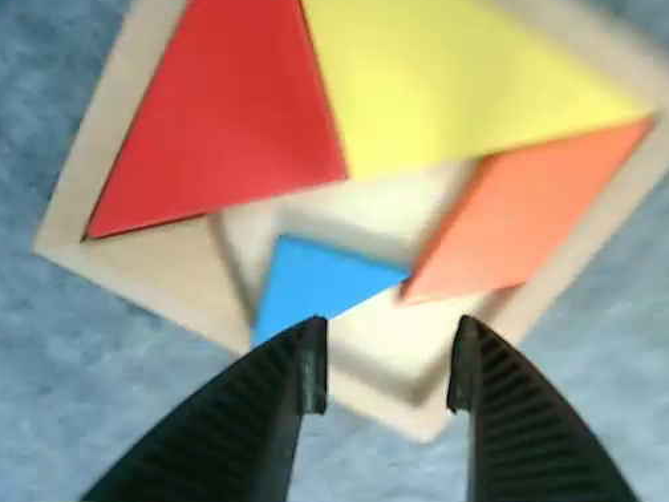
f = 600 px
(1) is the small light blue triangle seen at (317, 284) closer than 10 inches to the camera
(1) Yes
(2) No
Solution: 1
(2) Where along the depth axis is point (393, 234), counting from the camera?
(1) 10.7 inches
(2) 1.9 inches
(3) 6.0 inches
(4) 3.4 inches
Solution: 3
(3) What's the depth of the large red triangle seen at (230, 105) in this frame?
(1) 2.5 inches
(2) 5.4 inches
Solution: 2
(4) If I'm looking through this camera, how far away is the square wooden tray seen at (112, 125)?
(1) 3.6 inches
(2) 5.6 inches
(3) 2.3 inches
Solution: 2
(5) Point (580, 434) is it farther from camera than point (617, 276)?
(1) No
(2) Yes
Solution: 1
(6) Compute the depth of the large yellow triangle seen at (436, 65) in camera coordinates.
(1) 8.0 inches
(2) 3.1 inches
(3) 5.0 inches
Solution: 3
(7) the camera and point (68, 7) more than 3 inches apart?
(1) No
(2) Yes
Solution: 2
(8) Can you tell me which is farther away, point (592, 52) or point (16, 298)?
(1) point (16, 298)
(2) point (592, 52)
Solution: 1
